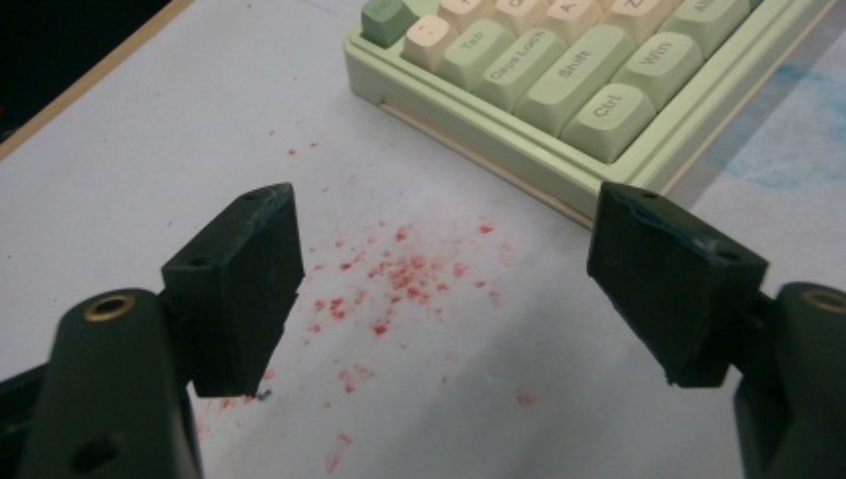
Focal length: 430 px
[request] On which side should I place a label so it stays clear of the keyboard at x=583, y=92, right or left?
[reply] Left
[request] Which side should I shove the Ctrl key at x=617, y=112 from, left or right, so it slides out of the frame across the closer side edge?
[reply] Left
